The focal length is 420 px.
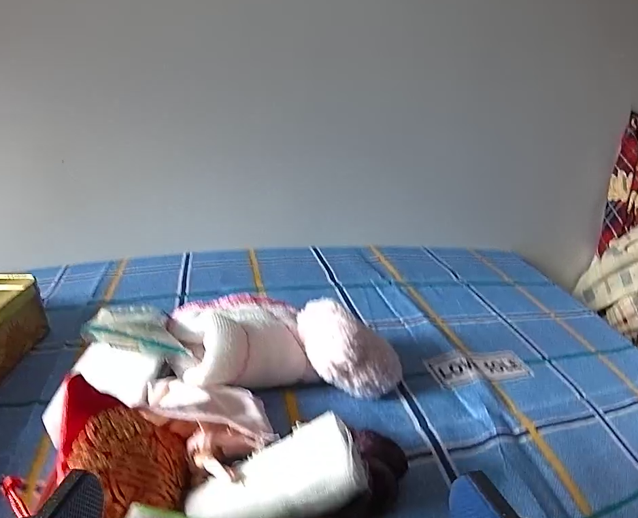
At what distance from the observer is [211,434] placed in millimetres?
171

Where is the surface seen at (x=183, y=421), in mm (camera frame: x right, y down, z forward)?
(-63, 75, 178)

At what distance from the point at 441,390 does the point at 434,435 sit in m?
0.050

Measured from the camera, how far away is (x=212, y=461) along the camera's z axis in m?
0.160

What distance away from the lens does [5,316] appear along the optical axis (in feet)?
0.842

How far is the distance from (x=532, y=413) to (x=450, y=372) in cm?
7.1

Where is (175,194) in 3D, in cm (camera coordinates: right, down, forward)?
(-16.9, -8.2, 47.8)

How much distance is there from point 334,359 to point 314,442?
91 millimetres

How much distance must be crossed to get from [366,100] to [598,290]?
0.498 metres

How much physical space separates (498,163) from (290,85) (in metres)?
0.311

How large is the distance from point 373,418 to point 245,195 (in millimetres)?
333

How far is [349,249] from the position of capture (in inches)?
21.18

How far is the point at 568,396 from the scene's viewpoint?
27.5 centimetres

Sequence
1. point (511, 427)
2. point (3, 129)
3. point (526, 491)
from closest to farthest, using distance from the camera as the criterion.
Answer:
point (526, 491)
point (511, 427)
point (3, 129)

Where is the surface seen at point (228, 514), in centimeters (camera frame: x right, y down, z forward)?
(-3.6, 10.1, 14.2)

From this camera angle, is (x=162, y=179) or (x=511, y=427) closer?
(x=511, y=427)

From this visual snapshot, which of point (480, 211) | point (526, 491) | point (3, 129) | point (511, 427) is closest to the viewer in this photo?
point (526, 491)

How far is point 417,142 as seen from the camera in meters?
0.527

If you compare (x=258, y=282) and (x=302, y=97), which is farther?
(x=302, y=97)

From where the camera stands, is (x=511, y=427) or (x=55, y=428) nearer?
(x=55, y=428)

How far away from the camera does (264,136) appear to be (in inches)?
18.98

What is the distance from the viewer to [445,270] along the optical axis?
1.644 feet

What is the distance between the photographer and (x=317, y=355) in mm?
250
